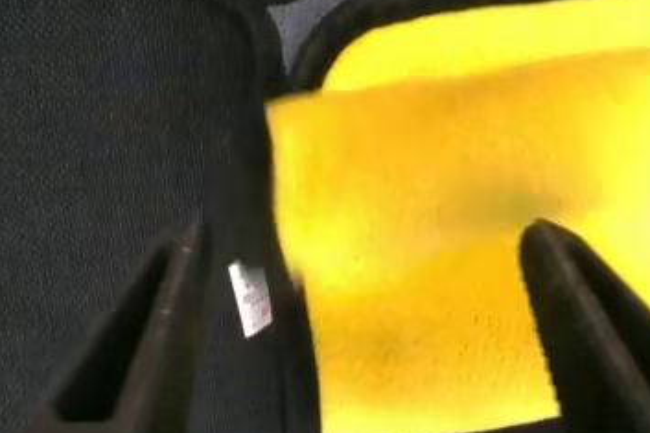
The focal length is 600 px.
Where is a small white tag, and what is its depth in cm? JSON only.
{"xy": [251, 297], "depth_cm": 18.5}
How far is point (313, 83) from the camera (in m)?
0.170
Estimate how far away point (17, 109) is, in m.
0.169
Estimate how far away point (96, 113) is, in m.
0.170
